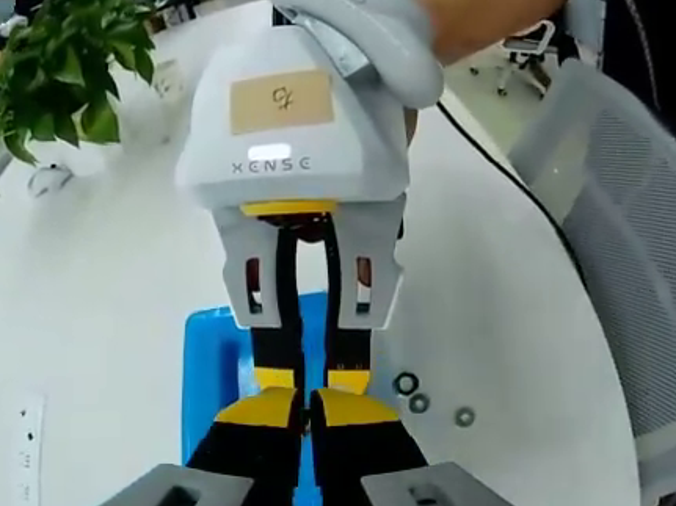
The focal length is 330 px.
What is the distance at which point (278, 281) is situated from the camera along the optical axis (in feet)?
0.493

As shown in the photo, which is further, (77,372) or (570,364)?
(77,372)

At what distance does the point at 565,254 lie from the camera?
11.08 inches

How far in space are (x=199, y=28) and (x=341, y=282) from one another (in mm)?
1316

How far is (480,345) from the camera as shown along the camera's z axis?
245 mm

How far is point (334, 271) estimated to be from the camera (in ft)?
0.493

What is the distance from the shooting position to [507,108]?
1.673m

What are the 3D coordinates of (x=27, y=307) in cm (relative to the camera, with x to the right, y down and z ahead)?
(-42.1, 8.3, 29.9)

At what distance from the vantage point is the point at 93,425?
21.7 centimetres

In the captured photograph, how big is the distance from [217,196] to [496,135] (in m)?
1.796

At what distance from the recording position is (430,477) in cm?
5.4

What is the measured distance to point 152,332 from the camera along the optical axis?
0.904 ft

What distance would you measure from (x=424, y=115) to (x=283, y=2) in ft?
1.334

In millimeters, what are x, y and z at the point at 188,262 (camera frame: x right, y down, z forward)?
(-155, 11, 322)

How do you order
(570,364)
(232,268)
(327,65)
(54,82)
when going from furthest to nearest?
(54,82)
(570,364)
(232,268)
(327,65)

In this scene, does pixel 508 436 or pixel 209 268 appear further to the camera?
pixel 209 268

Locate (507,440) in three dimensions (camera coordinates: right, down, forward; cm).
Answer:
(13.1, 14.1, 19.7)

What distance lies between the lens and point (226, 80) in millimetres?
75

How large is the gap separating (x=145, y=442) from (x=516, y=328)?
1.080 ft

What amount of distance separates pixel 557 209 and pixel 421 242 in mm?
217

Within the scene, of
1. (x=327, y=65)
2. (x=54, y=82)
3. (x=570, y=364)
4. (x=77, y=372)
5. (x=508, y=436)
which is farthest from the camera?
(x=54, y=82)

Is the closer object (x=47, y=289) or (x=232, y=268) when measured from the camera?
(x=232, y=268)

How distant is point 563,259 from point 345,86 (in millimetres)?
308
